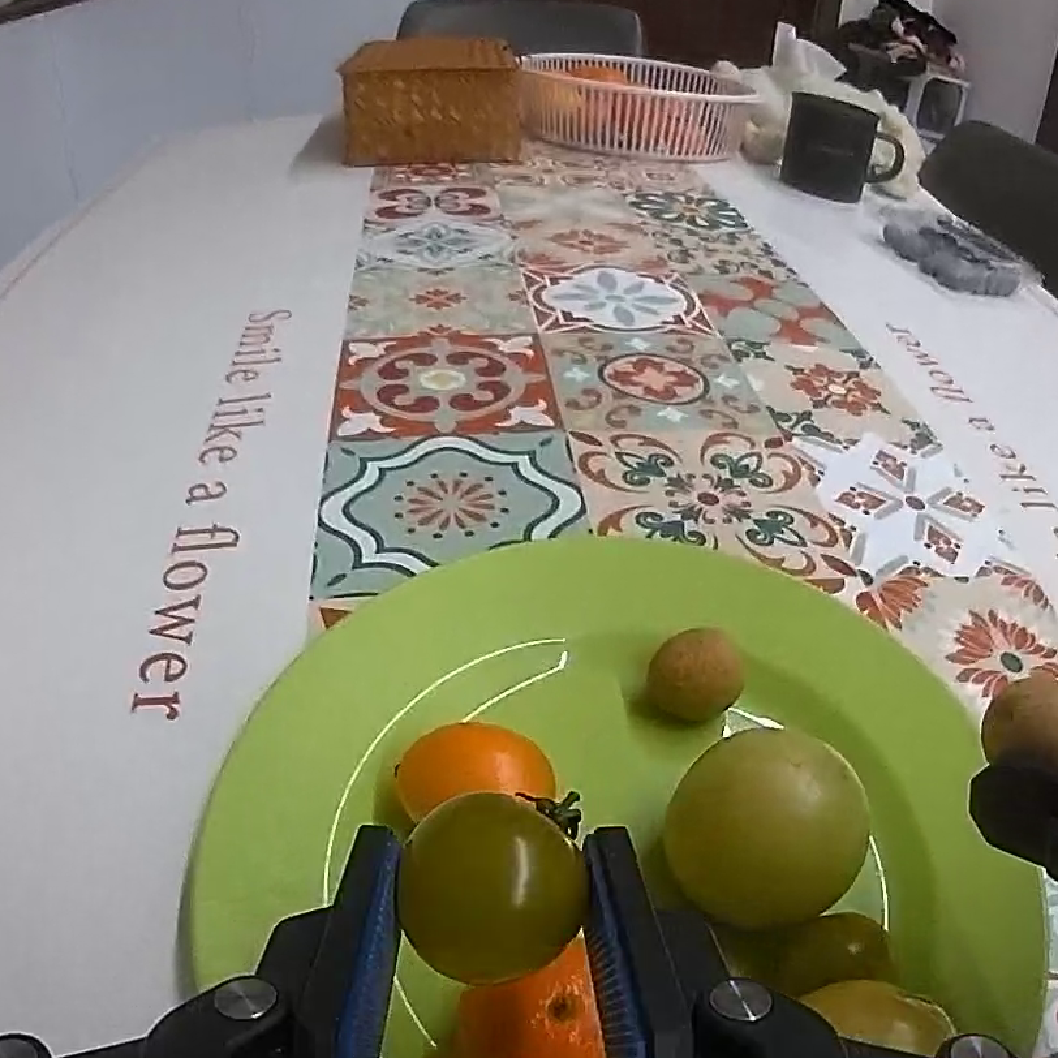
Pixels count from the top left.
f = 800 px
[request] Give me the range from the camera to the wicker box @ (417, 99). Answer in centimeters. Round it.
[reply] 56
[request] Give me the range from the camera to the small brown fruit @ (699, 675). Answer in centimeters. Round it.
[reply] 21
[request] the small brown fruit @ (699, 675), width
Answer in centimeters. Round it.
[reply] 3
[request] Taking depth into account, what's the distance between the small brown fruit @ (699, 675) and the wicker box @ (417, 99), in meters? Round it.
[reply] 0.60
